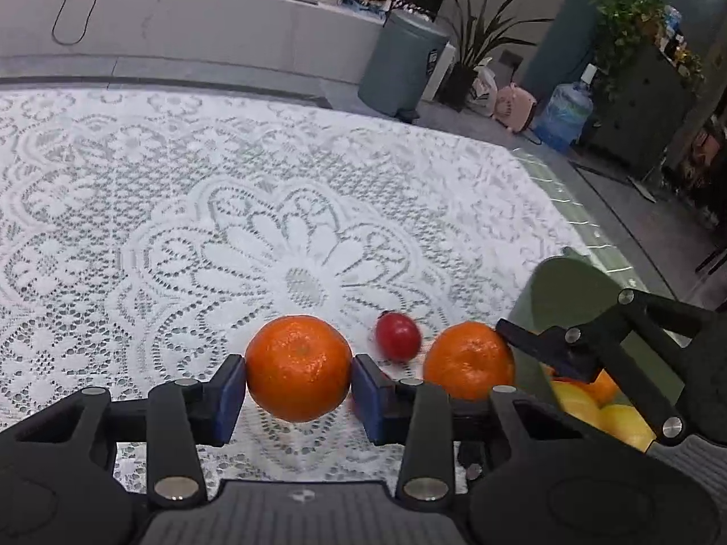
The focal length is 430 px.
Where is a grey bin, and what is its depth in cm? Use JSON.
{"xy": [409, 44], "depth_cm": 140.9}
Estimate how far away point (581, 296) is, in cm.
30.4
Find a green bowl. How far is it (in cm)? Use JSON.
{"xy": [564, 293], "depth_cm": 30.2}
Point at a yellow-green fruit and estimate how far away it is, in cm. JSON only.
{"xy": [621, 421], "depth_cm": 22.5}
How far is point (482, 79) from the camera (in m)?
1.909
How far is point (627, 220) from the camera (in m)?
1.888
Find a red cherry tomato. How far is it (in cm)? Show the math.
Pixel: (397, 334)
Endpoints: (394, 361), (401, 313)
Size in the image = √((401 − 394)² + (361 − 313)²) = 49 px
Actual size ≈ 3.2 cm
Distance from the camera = focal length × actual size ÷ size in the image = 430 × 3.2 ÷ 49 = 28.1 cm
